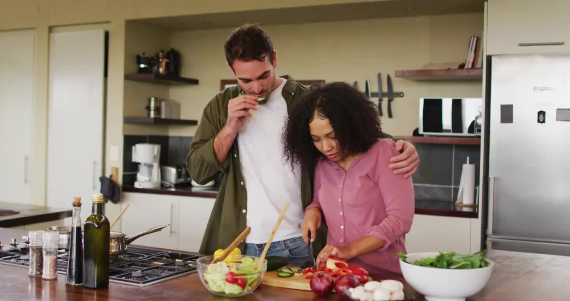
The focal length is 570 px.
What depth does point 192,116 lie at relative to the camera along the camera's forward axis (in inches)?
201

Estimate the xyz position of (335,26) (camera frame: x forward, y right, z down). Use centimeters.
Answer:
(449, 40, -98)

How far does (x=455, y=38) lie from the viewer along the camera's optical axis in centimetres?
412

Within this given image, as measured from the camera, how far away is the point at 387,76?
4305 mm

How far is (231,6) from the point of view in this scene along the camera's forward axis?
13.9ft

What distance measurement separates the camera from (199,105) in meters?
5.09

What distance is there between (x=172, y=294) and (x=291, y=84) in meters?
1.08

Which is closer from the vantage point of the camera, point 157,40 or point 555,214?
point 555,214

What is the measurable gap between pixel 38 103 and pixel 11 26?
0.80 metres

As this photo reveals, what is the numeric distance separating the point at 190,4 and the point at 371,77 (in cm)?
151

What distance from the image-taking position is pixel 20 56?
207 inches

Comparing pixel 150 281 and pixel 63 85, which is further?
pixel 63 85

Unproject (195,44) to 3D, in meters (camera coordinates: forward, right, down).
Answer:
(5.09, -0.80, -0.95)

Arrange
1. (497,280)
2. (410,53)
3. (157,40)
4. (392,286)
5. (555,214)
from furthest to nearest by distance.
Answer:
(157,40), (410,53), (555,214), (497,280), (392,286)

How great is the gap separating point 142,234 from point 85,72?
3.17 m

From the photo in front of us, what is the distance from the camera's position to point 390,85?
430 cm

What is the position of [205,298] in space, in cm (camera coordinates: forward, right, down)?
(155, -22, 40)

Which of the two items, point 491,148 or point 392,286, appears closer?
point 392,286

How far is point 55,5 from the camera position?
498cm

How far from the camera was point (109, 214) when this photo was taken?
4.77 meters

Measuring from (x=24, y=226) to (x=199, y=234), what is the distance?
1.42 meters

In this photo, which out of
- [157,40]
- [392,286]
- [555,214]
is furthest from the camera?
[157,40]

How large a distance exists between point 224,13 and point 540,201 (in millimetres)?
2568
